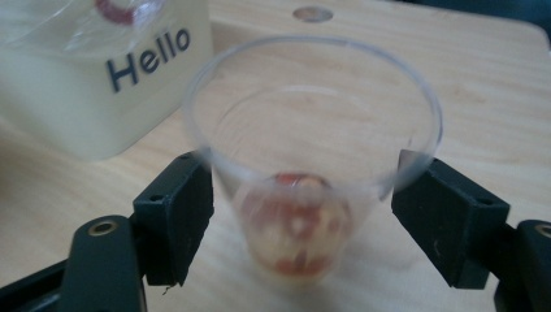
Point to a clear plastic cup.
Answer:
(312, 161)

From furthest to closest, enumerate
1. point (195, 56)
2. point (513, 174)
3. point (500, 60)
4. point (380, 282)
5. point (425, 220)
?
1. point (500, 60)
2. point (195, 56)
3. point (513, 174)
4. point (380, 282)
5. point (425, 220)

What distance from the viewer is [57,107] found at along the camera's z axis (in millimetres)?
158

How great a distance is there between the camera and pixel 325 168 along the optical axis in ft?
0.564

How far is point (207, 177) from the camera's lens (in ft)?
0.308

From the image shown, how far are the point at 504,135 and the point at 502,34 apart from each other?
178 millimetres

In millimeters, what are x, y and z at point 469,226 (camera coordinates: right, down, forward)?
(47, 17, 68)

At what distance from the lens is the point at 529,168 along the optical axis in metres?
0.182

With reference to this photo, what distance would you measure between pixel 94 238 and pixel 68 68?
4.87 inches

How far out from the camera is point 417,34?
1.011ft

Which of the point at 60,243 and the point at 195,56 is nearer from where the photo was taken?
the point at 60,243

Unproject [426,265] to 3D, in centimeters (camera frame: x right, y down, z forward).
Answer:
(7.6, 5.5, 14.1)

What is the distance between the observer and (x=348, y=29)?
31.7cm

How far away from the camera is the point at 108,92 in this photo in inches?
6.56

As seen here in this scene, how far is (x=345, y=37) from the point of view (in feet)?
1.000

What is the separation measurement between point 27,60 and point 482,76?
330mm

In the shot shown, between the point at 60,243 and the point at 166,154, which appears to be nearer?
the point at 60,243

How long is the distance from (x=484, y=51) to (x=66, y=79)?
0.354 meters
